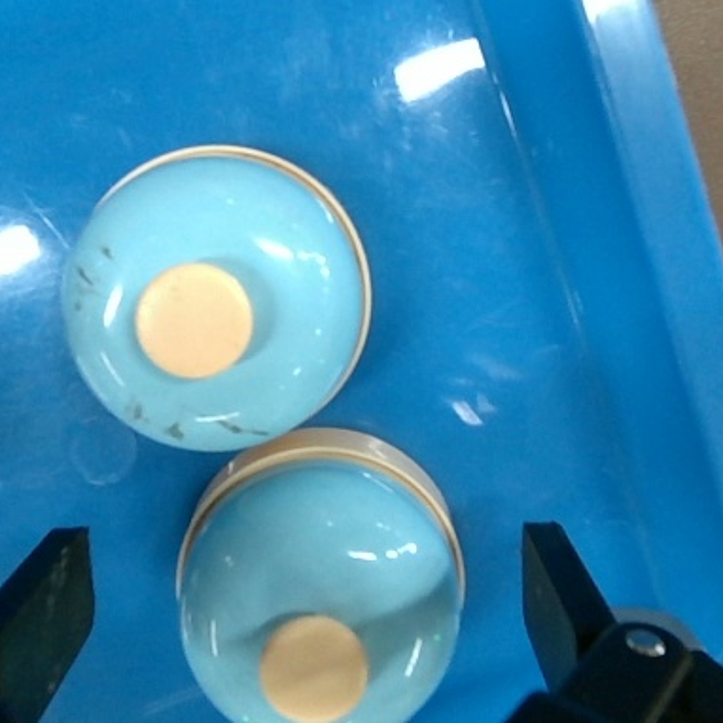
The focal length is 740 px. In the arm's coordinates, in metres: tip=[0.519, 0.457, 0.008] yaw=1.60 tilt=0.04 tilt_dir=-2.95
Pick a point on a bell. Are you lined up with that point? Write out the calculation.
Bell: at (322, 581)
Where the gripper would land: (306, 538)
Error right in the image ≈ 0.005 m
Error up in the image ≈ 0.004 m
Image right, in the arm's axes = (cos(yaw), sin(yaw)) = (cos(1.60), sin(1.60)) = (-0.029, 1.000)
Image up, in the arm's axes = (-sin(yaw), cos(yaw)) = (-1.000, -0.029)
Move = error right × image right + error up × image up = 0.005 × (-0.029, 1.000) + 0.004 × (-1.000, -0.029) = (-0.004, 0.005) m
Goal = tip + move = (0.519, 0.457) + (-0.004, 0.005) = (0.515, 0.462) m
Length of the move = √((-0.004)² + 0.005²) = 0.006 m
Lined up (within 0.02 m)? 0.006 < 0.02, so yes
